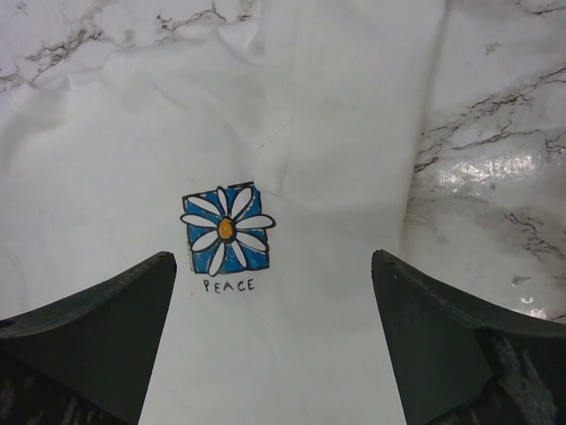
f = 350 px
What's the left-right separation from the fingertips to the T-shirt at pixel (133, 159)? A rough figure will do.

13 centimetres left to line up with the T-shirt at pixel (133, 159).

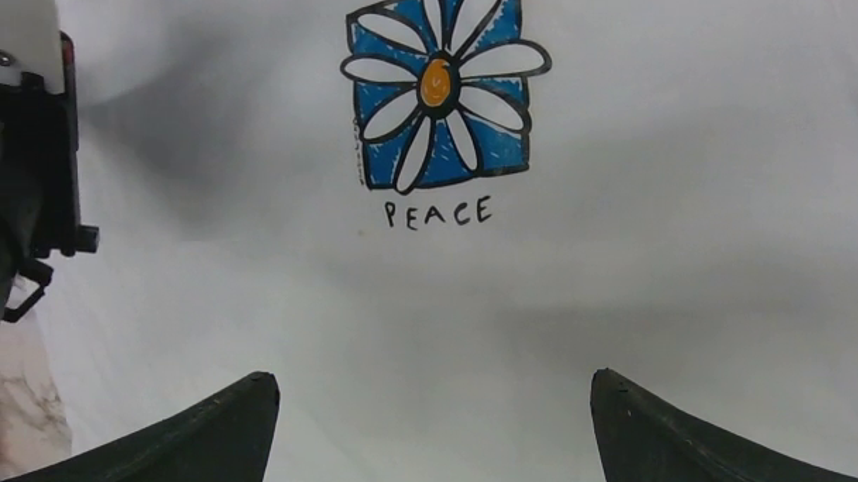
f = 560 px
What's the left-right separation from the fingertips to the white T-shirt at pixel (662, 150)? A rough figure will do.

7 centimetres right to line up with the white T-shirt at pixel (662, 150).

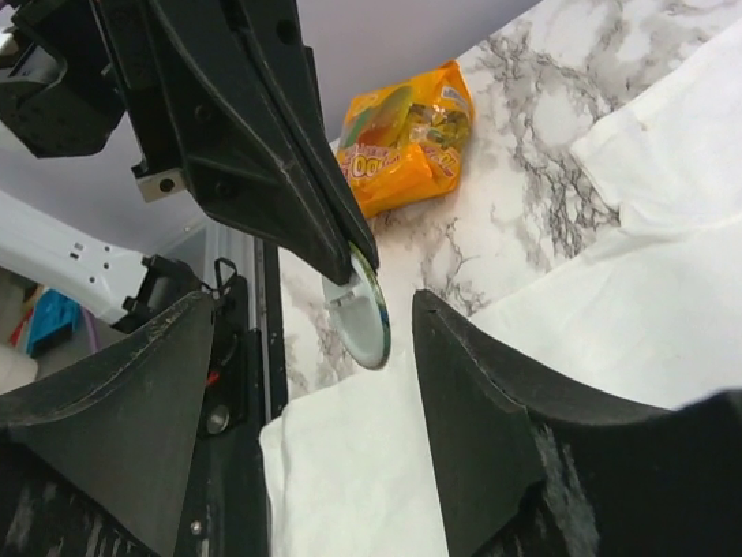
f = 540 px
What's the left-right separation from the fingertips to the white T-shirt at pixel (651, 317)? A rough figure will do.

23 centimetres right to line up with the white T-shirt at pixel (651, 317).

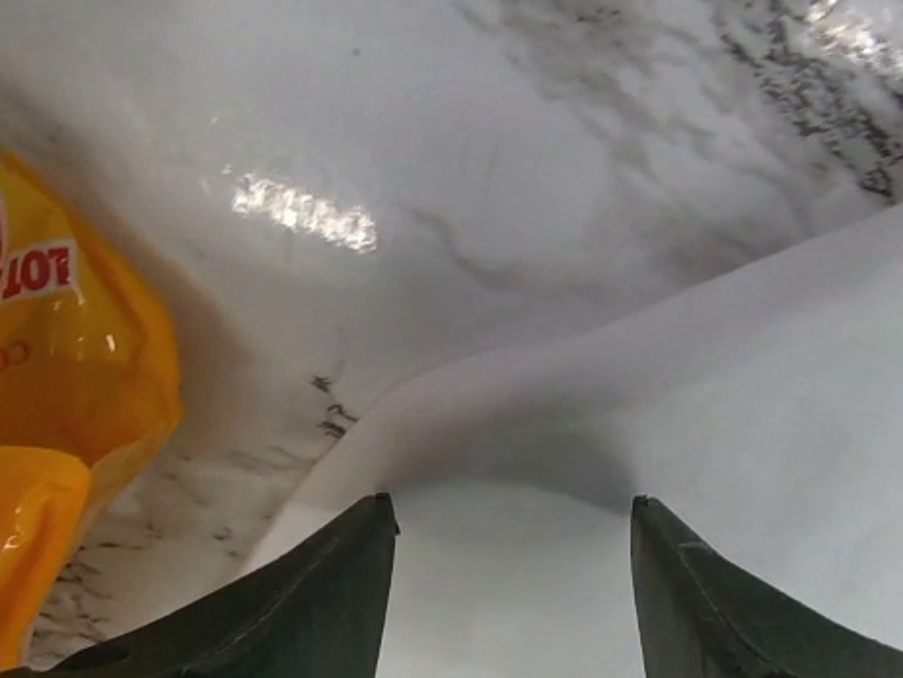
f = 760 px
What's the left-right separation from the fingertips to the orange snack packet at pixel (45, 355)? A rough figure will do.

7 centimetres left to line up with the orange snack packet at pixel (45, 355).

